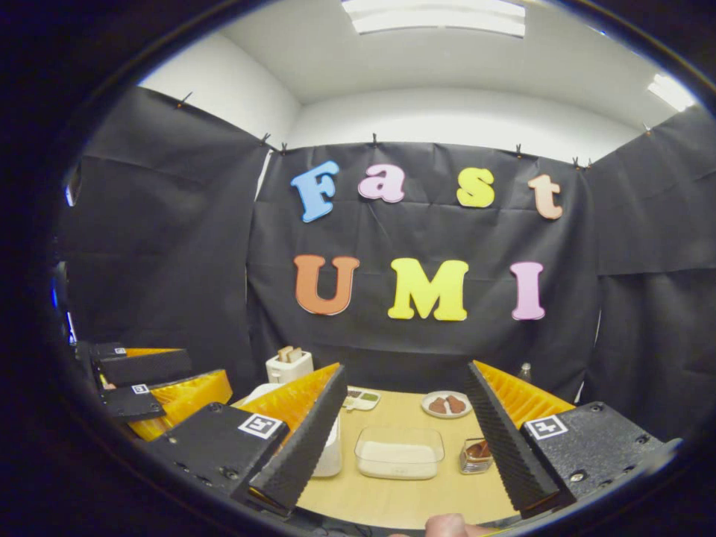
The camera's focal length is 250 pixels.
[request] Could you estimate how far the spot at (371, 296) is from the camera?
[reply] Approx. 1090 millimetres
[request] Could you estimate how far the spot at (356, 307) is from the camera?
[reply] Approx. 1093 millimetres
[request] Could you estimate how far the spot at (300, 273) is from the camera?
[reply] Approx. 1152 millimetres
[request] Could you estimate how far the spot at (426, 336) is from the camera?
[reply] Approx. 992 millimetres
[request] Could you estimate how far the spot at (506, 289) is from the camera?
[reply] Approx. 941 millimetres
